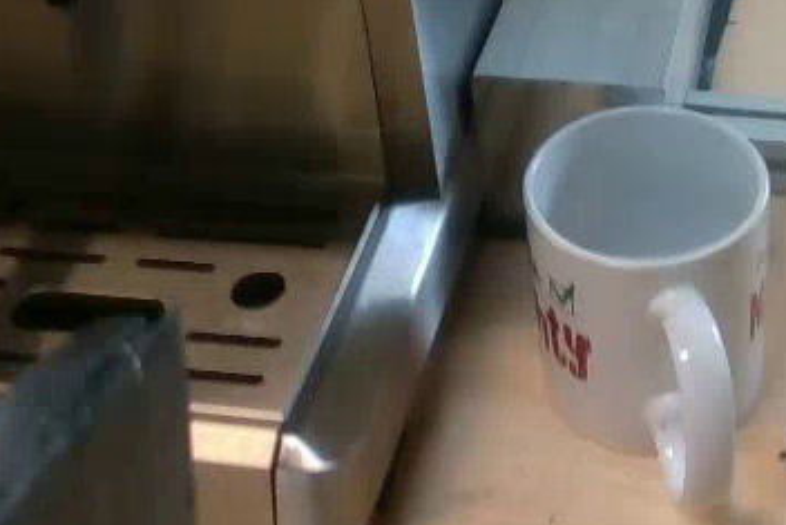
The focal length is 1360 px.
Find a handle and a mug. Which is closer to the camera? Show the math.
Handle: at (691, 418), depth ≈ 40.8 cm
Mug: at (646, 199), depth ≈ 49.7 cm
Comparison: 40.8 < 49.7
Closer: handle
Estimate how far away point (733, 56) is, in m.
0.680
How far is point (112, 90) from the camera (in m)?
0.518
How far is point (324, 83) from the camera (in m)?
0.495
